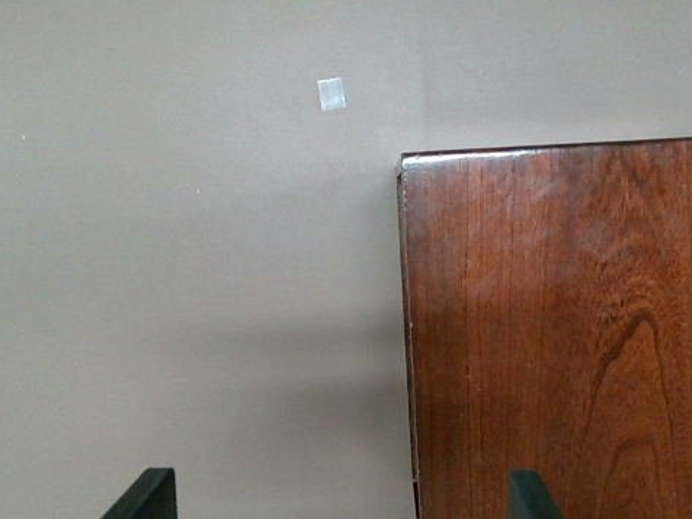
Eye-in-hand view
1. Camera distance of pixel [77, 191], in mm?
590 millimetres
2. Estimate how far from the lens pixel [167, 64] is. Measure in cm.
57.0 centimetres
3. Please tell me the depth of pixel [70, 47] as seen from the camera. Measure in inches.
22.6 inches
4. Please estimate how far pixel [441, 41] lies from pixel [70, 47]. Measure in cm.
36.6 centimetres
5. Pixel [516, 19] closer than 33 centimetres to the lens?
No
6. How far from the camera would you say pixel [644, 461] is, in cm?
37.6 centimetres
